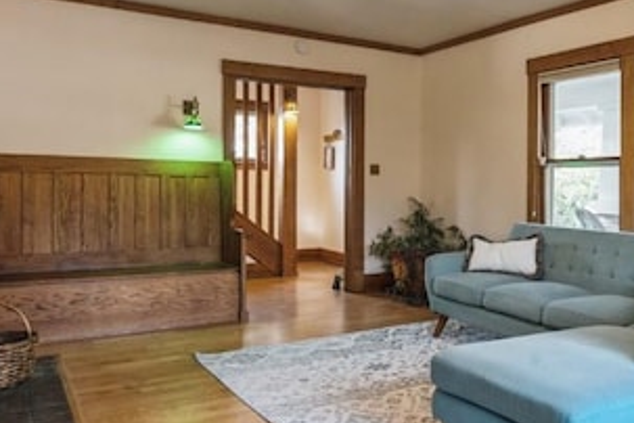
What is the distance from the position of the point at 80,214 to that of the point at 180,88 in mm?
1318

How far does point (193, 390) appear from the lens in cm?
368

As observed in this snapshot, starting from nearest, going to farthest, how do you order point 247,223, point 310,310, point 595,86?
point 595,86, point 310,310, point 247,223

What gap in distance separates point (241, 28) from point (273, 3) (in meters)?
0.72

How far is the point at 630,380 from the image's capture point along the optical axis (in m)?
2.00

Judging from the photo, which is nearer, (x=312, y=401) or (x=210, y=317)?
(x=312, y=401)

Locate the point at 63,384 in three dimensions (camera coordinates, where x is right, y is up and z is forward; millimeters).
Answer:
(-1337, -948, 3852)

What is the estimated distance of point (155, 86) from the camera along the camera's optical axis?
575 centimetres

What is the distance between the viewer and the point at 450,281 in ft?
14.4

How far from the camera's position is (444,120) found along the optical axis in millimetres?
6493

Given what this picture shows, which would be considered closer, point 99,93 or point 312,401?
point 312,401

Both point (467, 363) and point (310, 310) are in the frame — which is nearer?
point (467, 363)

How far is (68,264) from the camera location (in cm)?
550

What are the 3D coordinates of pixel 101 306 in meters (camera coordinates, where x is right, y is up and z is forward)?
(-1.51, -0.70, 5.06)

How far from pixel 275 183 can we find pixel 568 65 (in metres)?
4.50

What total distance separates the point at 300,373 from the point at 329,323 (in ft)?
4.56

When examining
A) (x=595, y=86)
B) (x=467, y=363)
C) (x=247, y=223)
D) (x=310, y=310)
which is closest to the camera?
(x=467, y=363)

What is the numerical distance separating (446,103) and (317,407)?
4.07m

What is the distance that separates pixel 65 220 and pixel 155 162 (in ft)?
2.67

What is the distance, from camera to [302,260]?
9368mm

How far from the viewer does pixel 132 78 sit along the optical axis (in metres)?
5.68

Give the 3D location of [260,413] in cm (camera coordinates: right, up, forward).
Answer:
(-25, -99, 323)

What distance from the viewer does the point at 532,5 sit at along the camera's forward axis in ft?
16.3
